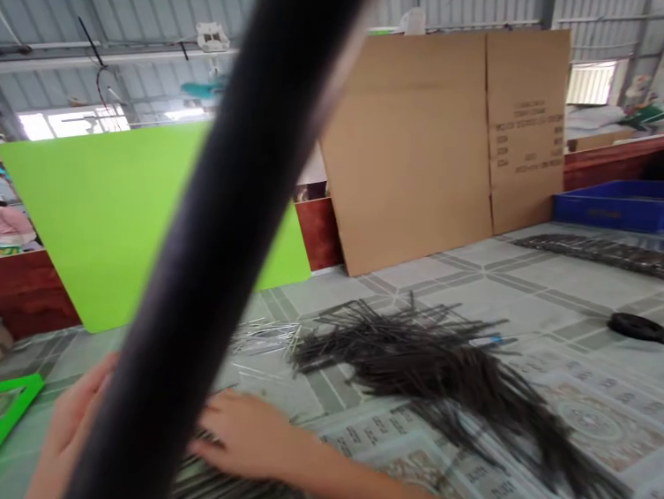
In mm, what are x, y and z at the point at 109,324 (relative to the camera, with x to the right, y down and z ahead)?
(-584, 267, 650)

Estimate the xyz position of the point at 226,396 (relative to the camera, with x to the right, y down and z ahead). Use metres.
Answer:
(-0.127, 0.230, 0.335)

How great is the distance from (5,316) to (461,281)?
46.71 inches

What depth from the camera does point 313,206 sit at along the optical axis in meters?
0.782

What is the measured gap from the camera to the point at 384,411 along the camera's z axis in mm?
452

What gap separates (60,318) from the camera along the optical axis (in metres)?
0.632

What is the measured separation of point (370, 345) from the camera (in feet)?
1.855

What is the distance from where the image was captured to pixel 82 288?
58.0 cm

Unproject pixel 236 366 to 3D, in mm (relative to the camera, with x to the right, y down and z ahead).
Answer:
(-181, 287, 524)

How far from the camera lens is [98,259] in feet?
1.855

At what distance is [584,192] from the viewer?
1250 millimetres

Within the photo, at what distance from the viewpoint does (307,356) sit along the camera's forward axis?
54.2 cm

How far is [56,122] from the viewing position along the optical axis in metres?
2.234

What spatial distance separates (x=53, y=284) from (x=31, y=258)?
10.6cm

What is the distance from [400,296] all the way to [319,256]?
25.9 cm

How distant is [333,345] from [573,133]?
6.404 m
